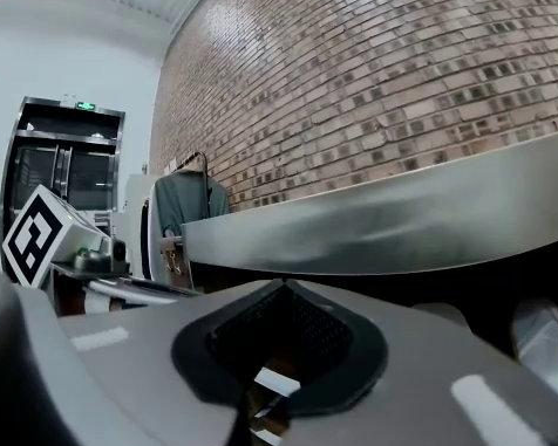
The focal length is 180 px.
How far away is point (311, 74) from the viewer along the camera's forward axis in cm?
65.5

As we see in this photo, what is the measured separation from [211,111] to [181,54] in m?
2.091

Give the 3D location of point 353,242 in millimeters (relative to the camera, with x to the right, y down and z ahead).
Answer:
(62, 18, 142)

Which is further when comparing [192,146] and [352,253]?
[192,146]

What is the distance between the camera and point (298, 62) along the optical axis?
685 mm

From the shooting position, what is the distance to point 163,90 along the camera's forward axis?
2276mm

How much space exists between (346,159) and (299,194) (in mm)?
258

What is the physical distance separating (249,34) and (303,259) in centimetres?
163.5

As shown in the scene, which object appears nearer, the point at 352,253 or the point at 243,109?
the point at 352,253

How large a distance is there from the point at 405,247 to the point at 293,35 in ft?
3.963

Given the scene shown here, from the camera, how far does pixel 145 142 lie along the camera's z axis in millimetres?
2604

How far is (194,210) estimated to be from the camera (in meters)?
0.914

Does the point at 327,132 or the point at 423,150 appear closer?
the point at 423,150

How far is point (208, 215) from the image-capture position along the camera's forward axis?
2.858 feet

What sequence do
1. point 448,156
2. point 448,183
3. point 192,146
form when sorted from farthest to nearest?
point 192,146, point 448,156, point 448,183

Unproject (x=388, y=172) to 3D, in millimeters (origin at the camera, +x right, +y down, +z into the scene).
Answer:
(382, -166, 534)

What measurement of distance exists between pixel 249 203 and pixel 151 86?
3888 mm

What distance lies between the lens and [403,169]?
499mm

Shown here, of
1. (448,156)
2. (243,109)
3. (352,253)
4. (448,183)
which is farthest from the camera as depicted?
(243,109)

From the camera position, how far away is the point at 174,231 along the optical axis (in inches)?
32.39

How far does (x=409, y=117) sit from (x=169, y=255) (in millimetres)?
882

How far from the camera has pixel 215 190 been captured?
1052mm

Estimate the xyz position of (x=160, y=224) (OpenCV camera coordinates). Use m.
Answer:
(-0.549, 0.020, 0.748)
